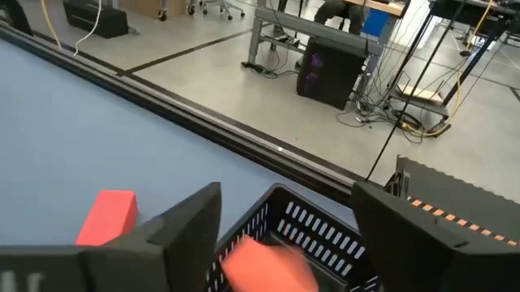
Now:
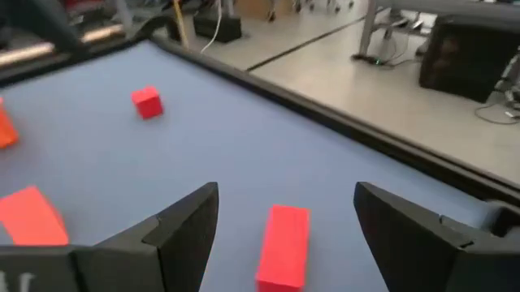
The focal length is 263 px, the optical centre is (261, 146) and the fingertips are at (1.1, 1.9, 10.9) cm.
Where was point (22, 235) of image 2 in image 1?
out of view
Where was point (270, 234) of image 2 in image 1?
[93, 213]
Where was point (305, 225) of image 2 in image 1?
[128, 203]
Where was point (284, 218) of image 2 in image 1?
[110, 199]
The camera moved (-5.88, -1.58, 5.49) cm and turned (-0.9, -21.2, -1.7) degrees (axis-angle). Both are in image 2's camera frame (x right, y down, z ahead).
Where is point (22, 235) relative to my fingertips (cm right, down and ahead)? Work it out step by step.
Match in image 1: out of view, so can't triangulate
Depth: about 20.7 cm
Right of the camera: about -19.0 cm
Down from the camera: about 7.1 cm
From the fingertips = (right, down, depth) - fingertips = (-19.0, 7.1, 20.7) - (1.1, 1.9, 10.9) = (-20.1, 5.2, 9.8) cm
Would closing now pinch that exact spot? no
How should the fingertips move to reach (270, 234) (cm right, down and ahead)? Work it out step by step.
Match in image 1: (93, 213)
Lens distortion: small
With the camera's turn undone = (93, 213) rotated by (0.9, 21.2, 1.7) degrees = (207, 196)
Shift in x = 207 - 270 = -63 px
Pixels from centre = 207 - 261 = -54 px
Depth = (focal length * move right - pixels from centre * move ahead) / shift = (263 * (-5.88) - (-54) * 5.49) / (-63) = (-1546.44 - (-296.46)) / (-63) = -1249.98 / (-63) = 19.8 cm
Right of the camera = (x - centre x) * depth / focal length = (270 - 261) * 19.8 / 263 = 0.7 cm
Down from the camera = (y - centre y) * depth / focal length = (234 - 146) * 19.8 / 263 = 6.6 cm
From the fingertips = (right, down, depth) - fingertips = (0.7, 6.6, 19.8) - (1.1, 1.9, 10.9) = (-0.4, 4.7, 8.9) cm
Would closing now pinch that exact spot? no
